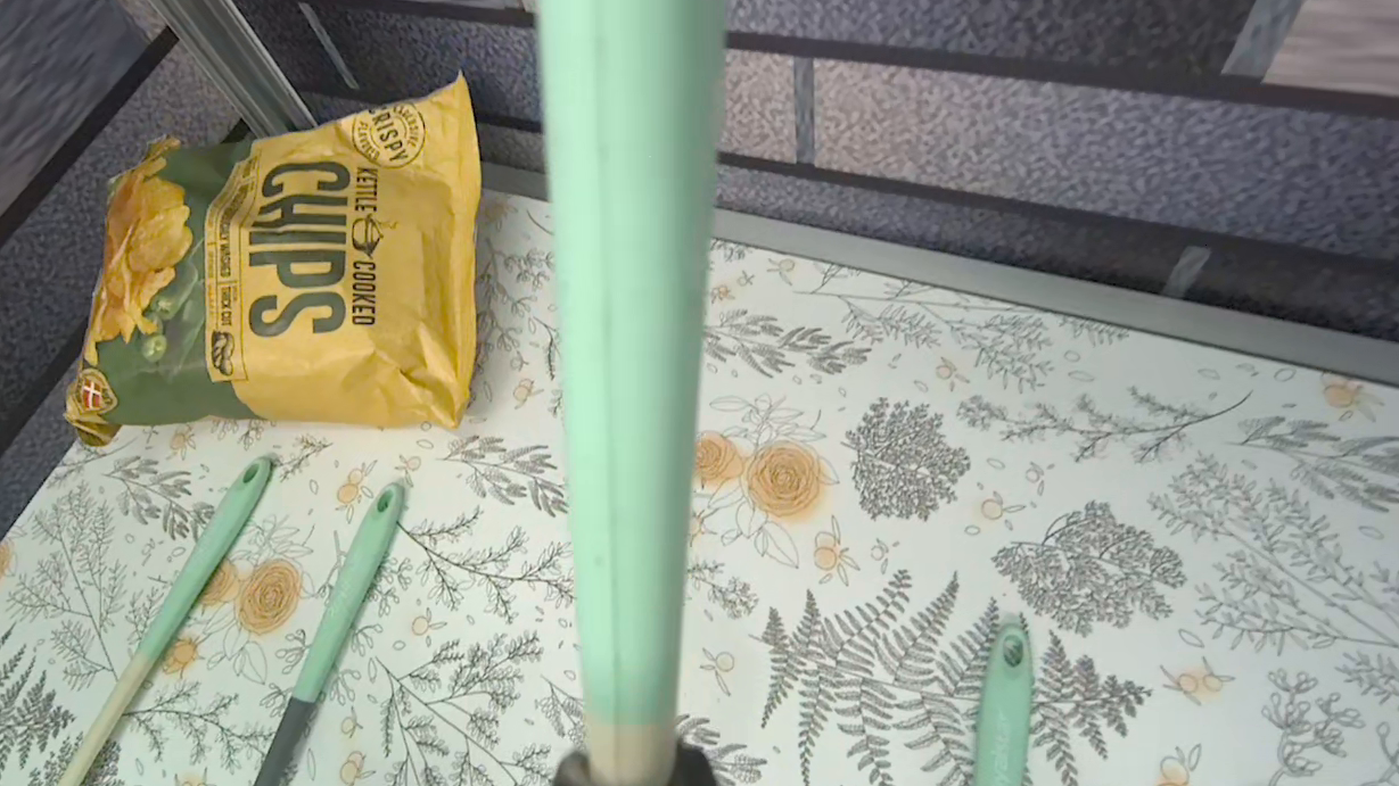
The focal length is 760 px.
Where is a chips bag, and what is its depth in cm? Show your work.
Location: (287, 254)
Edge pixels: (103, 270), (474, 251)
Apparent size = sqrt((474 - 103)^2 + (270 - 251)^2) = 371 px
True size ≈ 21.0 cm
Distance from the camera = focal length * true size / apparent size = 760 * 21.0 / 371 = 43.0 cm
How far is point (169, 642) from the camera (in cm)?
42.6
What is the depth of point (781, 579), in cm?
36.9
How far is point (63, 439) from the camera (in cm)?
55.9
